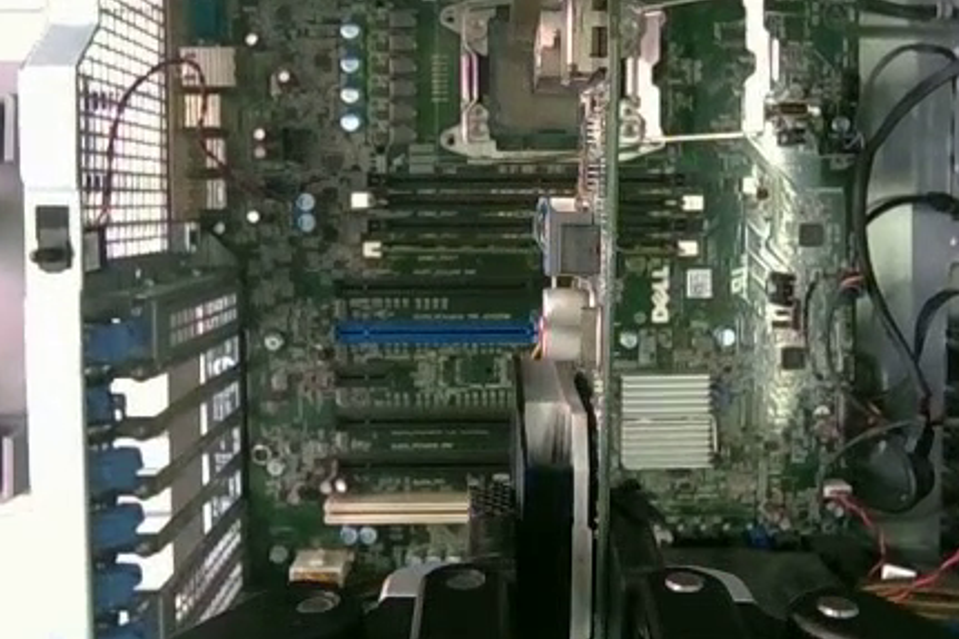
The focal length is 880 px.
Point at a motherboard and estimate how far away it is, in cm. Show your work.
Position in the image: (379, 179)
Edge pixels: (215, 235), (844, 212)
Apparent size = √((844 - 215)² + (235 - 212)²) = 629 px
Actual size ≈ 29.1 cm
Depth = focal length · actual size / apparent size = 880 · 29.1 / 629 = 40.7 cm
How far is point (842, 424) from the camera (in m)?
0.413
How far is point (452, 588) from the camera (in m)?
0.105
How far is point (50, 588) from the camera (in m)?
0.256
